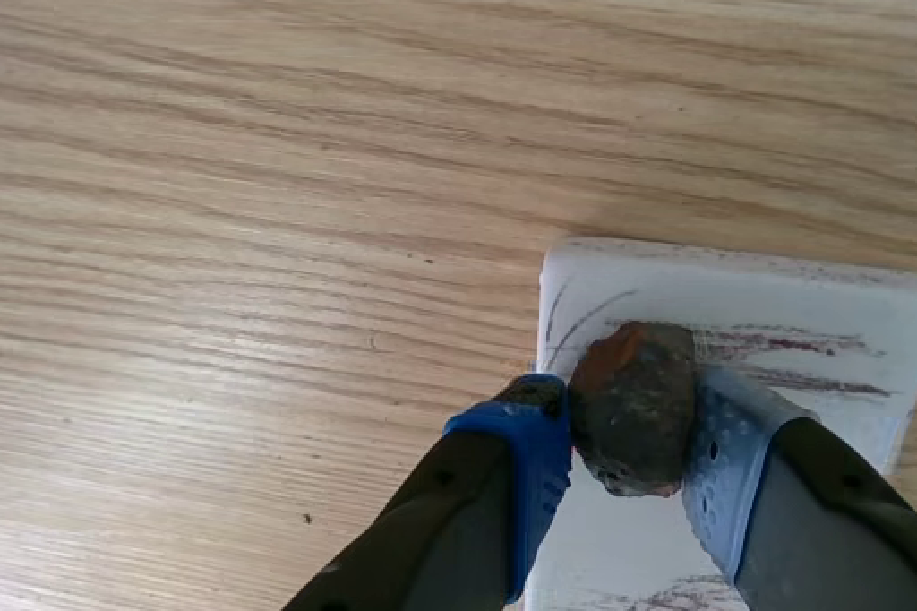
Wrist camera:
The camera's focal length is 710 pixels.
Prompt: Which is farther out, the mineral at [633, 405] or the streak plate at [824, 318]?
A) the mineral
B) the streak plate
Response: A

